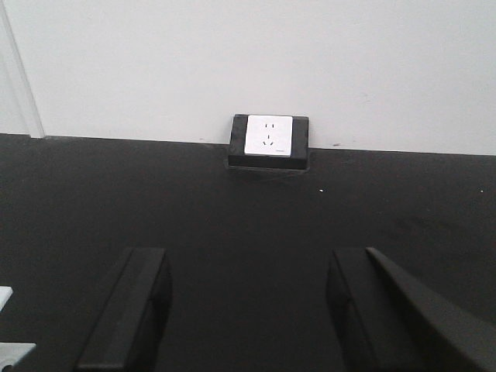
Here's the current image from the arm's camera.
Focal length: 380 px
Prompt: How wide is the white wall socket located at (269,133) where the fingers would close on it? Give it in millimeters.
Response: around 85 millimeters

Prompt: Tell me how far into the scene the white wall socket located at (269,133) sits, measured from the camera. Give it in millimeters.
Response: around 709 millimeters

